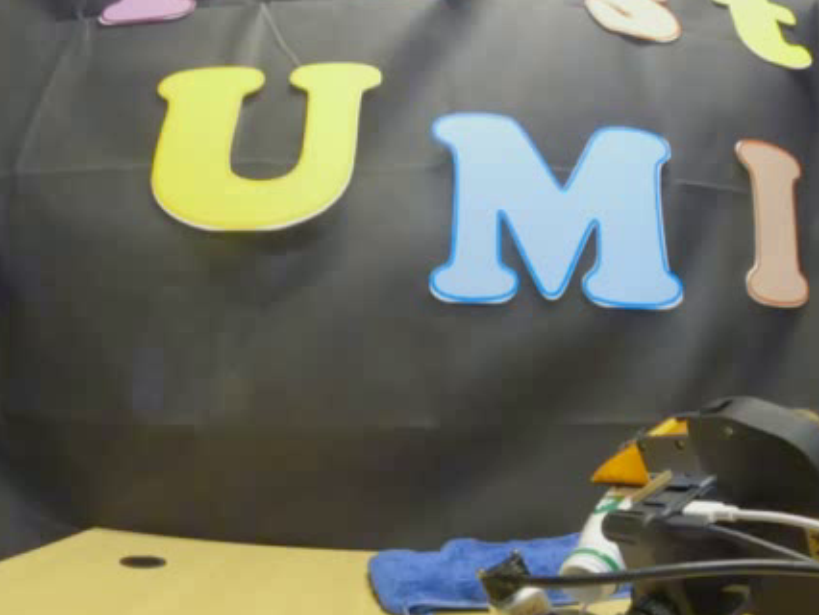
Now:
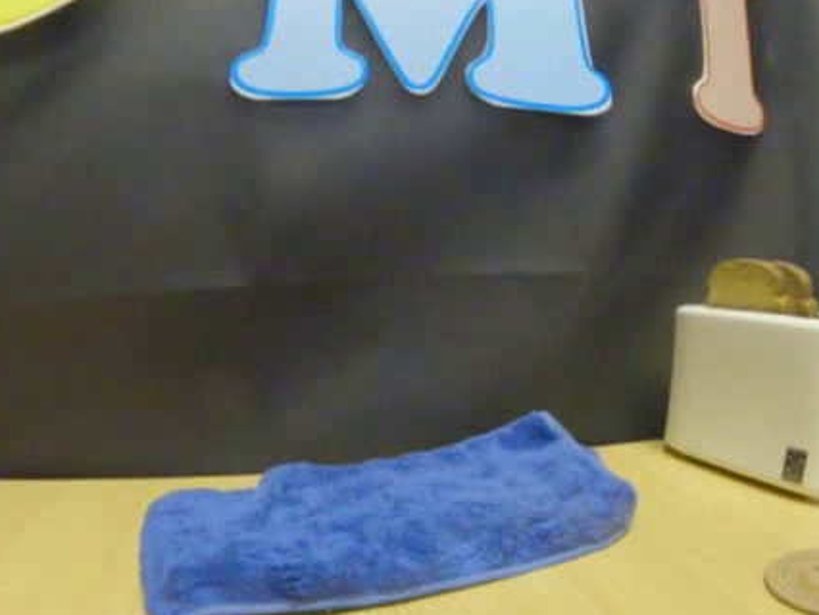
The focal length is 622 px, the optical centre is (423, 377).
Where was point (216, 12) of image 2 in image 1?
[414, 224]
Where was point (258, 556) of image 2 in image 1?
[448, 579]
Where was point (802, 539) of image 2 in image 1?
hidden
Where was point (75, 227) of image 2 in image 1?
[323, 377]
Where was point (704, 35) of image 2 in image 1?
[757, 228]
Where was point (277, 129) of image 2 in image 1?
[460, 320]
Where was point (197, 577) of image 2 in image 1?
[412, 587]
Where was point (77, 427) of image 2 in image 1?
[309, 510]
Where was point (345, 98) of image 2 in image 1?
[504, 302]
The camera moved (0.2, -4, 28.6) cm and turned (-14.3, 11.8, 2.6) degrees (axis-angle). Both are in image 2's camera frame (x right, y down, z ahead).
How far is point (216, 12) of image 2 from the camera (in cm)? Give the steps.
In image 1: (414, 224)
Lens distortion: too large to triangulate
Depth ~ 45.0 cm
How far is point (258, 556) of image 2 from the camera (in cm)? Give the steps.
In image 1: (448, 579)
Lens distortion: too large to triangulate
Depth ~ 33.9 cm
